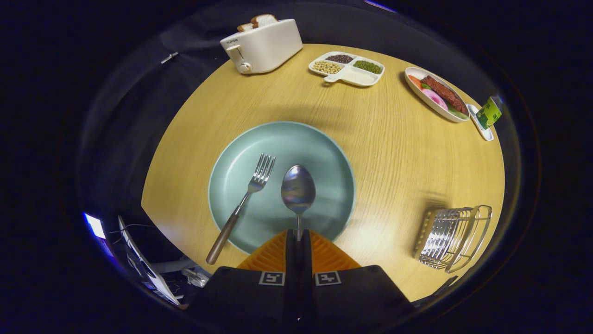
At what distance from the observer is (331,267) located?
7.8cm

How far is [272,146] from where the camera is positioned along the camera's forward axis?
220 mm

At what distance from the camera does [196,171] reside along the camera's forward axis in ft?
0.791

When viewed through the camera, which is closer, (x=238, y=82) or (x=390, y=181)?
(x=390, y=181)

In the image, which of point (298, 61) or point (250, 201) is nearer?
point (250, 201)

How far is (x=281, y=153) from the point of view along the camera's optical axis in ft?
0.710

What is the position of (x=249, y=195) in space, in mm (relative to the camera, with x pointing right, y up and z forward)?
(-72, -37, 207)

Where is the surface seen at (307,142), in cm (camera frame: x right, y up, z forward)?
(1.0, 4.9, 21.0)

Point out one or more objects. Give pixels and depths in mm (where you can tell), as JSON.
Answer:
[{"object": "pale green plate", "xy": [324, 148], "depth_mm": 200}, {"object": "spoon", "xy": [298, 189]}, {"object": "cream toaster", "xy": [261, 45]}, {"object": "green carton", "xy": [489, 112]}, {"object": "fork", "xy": [231, 222], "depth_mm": 181}, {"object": "wooden table", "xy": [394, 153], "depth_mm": 198}]

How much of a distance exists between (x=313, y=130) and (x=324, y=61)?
0.250 meters

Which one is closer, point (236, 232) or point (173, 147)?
point (236, 232)

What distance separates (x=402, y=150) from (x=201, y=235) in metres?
0.376

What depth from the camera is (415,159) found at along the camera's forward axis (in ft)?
0.617

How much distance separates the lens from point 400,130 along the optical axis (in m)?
0.205

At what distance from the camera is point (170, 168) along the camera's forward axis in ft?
0.843

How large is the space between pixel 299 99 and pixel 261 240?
276 mm

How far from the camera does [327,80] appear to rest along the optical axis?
0.754 feet
